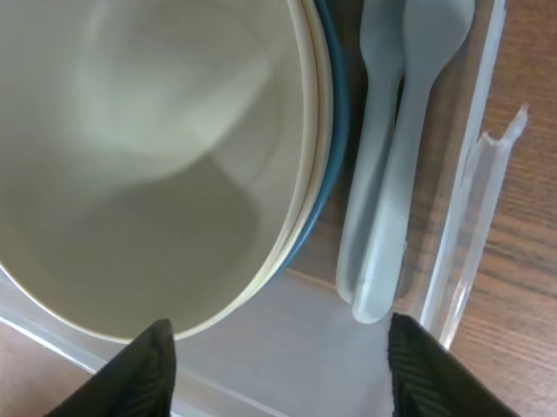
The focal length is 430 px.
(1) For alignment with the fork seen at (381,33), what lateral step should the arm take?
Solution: Laterally, the fork seen at (381,33) lies away from the gripper tips by 4.8 cm right.
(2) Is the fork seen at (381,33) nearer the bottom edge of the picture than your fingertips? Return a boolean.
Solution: False.
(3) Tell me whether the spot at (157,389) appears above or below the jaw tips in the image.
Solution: In the image, the spot at (157,389) is below the jaw tips.
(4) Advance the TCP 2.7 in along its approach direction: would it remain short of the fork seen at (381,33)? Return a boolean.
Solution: True
